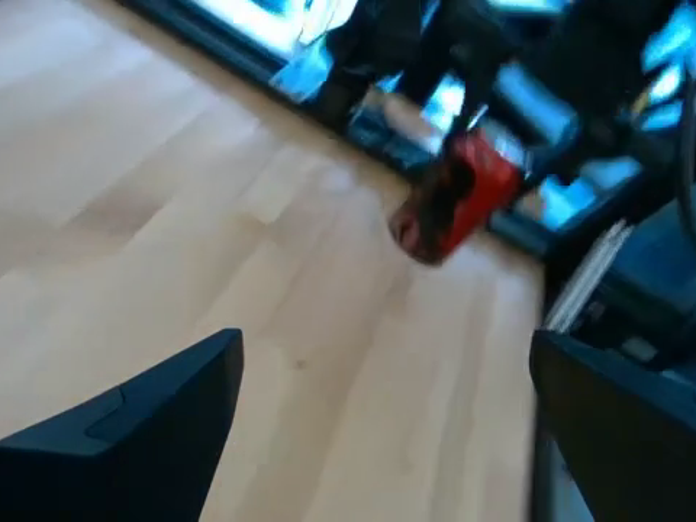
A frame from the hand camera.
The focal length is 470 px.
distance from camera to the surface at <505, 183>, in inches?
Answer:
14.7
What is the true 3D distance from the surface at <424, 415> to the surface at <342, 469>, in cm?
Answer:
9.8
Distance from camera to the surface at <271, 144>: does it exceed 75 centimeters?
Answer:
No
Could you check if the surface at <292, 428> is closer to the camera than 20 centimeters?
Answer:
No
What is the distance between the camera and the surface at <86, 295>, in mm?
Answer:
365
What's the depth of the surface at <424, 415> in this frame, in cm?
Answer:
43.2
